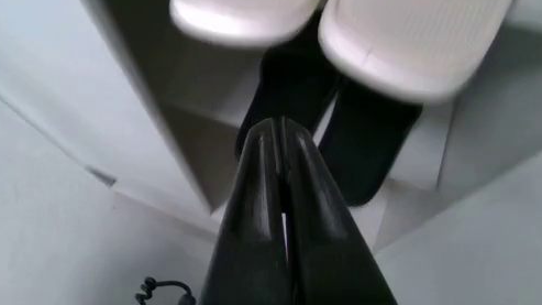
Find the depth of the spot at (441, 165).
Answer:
Somewhere near 0.403 m.
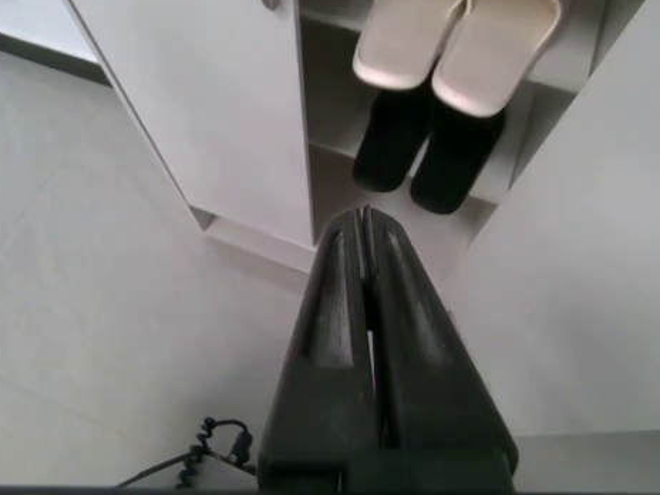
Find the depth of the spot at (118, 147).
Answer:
Somewhere near 1.178 m.
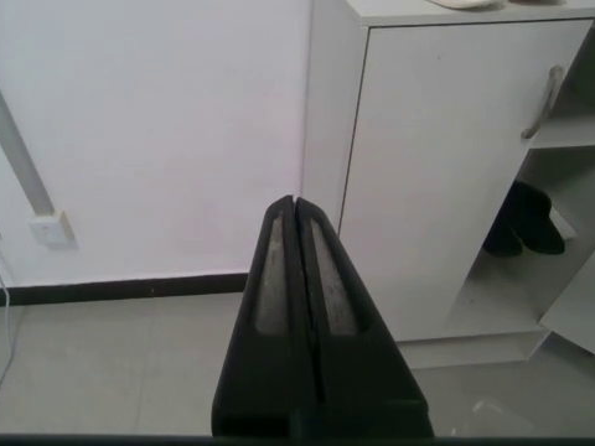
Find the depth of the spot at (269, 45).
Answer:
Somewhere near 0.768 m.
